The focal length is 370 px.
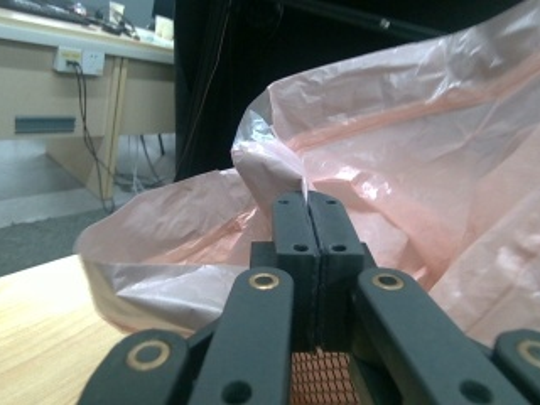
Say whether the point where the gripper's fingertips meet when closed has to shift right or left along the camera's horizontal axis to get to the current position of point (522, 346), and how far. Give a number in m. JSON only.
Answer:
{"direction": "right", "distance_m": 0.029}

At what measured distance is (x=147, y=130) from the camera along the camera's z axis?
1716 mm

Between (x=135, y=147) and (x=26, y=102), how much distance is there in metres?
0.94

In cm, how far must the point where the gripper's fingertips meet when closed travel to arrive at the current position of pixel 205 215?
7.5

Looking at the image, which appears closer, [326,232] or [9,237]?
[326,232]

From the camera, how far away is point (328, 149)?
0.552 feet

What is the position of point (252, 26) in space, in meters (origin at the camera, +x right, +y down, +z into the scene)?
(-0.069, -0.685, 1.411)

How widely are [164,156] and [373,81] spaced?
221.3 centimetres

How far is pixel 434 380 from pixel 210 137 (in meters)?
1.56

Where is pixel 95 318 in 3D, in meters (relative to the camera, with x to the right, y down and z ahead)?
(-0.195, 0.129, 0.405)

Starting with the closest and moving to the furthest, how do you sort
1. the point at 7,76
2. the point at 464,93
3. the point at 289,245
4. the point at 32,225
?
the point at 289,245 < the point at 464,93 < the point at 7,76 < the point at 32,225

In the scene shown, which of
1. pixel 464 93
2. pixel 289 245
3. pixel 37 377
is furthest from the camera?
pixel 37 377

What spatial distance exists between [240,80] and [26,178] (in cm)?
111.7

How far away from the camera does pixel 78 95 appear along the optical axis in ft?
4.57

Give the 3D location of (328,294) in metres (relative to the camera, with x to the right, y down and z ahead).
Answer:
(0.013, 0.020, 0.082)

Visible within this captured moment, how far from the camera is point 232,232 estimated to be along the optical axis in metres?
0.17

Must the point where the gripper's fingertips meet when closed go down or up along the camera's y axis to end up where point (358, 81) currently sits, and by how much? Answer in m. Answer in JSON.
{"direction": "up", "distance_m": 0.061}

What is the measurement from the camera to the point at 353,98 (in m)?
0.17

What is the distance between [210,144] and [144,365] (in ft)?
5.14

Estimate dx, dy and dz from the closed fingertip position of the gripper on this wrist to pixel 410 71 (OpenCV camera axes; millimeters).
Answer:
(54, -65, 52)

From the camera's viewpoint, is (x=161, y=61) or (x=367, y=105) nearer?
(x=367, y=105)

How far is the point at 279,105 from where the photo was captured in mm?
168

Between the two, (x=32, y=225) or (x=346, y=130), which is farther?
(x=32, y=225)

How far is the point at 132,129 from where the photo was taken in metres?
1.65

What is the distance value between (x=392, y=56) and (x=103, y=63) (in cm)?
148.8

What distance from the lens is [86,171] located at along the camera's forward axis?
1.72 metres

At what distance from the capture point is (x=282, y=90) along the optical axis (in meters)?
0.17
